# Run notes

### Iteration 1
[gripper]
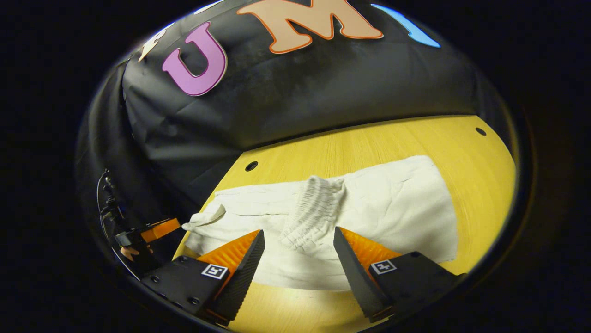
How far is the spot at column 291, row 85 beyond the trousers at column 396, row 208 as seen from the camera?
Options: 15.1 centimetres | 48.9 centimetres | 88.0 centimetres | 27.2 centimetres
15.1 centimetres
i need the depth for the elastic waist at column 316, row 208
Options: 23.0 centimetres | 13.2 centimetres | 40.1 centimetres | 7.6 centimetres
23.0 centimetres
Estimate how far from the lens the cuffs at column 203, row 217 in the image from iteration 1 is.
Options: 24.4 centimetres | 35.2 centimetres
35.2 centimetres

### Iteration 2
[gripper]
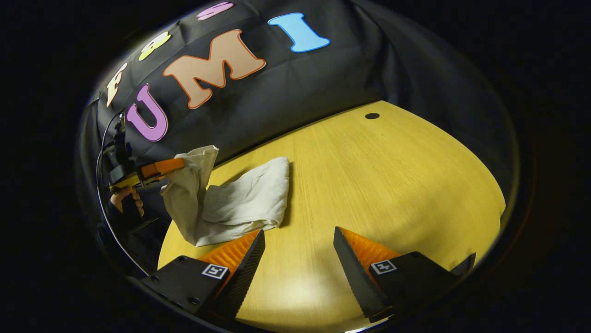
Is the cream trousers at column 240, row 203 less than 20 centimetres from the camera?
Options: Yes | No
No
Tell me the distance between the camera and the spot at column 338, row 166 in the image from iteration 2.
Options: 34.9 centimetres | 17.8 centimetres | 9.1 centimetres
34.9 centimetres

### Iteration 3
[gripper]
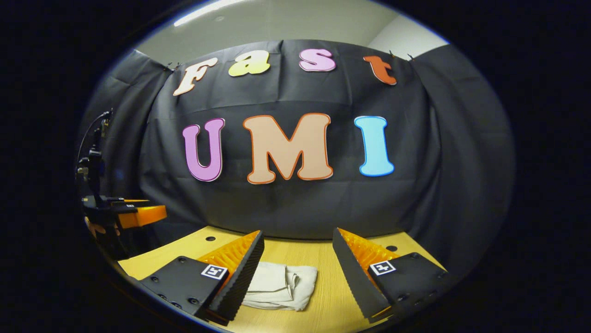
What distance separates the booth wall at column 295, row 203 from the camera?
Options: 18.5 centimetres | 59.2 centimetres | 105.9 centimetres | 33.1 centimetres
59.2 centimetres
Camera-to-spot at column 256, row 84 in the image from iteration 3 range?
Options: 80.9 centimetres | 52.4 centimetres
52.4 centimetres
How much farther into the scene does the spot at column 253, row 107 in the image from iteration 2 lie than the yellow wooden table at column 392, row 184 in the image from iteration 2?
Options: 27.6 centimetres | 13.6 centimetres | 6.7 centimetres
27.6 centimetres
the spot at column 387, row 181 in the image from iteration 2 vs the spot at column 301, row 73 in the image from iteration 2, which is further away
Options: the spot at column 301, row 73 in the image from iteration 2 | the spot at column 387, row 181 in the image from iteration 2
the spot at column 301, row 73 in the image from iteration 2
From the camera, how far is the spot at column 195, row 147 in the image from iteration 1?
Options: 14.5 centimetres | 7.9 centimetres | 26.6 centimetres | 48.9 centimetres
48.9 centimetres
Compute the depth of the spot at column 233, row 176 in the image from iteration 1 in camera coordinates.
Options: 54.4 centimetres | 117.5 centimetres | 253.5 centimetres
54.4 centimetres
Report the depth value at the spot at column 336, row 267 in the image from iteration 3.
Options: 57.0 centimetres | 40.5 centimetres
40.5 centimetres
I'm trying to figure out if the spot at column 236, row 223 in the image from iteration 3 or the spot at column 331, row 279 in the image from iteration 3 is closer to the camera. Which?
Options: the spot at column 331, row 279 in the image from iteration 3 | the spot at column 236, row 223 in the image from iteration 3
the spot at column 331, row 279 in the image from iteration 3
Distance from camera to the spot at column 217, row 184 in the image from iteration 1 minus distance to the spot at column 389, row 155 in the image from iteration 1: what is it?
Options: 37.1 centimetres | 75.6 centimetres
37.1 centimetres
